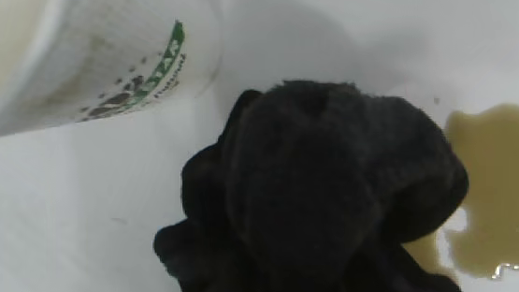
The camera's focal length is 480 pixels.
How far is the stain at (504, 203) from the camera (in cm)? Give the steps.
True size ≈ 6.0 cm
Edges: (502, 105), (506, 266)
Apparent size = √((506 − 502)² + (266 − 105)²) = 161 px
Distance from the camera = focal length × true size / apparent size = 480 × 6.0 / 161 = 17.9 cm
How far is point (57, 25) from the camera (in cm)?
9.6
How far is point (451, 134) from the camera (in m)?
0.186
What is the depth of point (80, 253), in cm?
22.3
